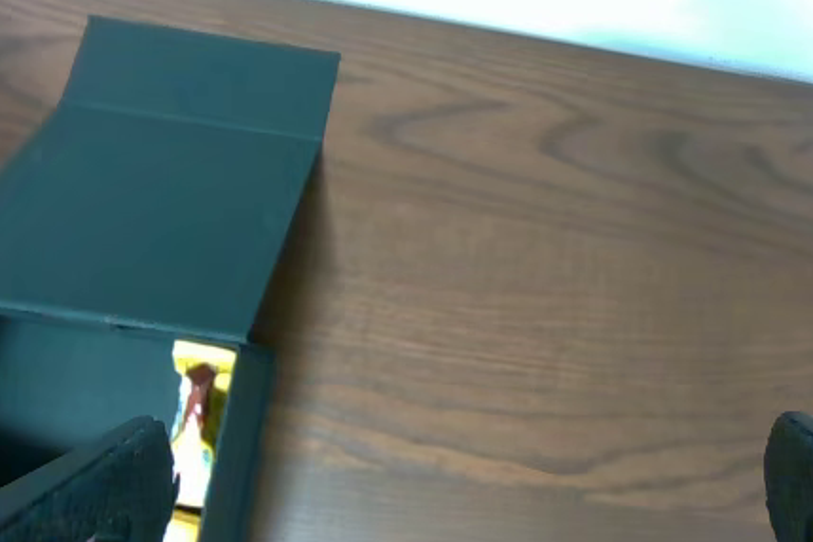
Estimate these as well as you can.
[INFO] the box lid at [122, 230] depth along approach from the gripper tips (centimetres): 28
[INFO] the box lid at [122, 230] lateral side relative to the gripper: left
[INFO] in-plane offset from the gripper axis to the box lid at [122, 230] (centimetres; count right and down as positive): [-22, 9]
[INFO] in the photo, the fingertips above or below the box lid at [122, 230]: below
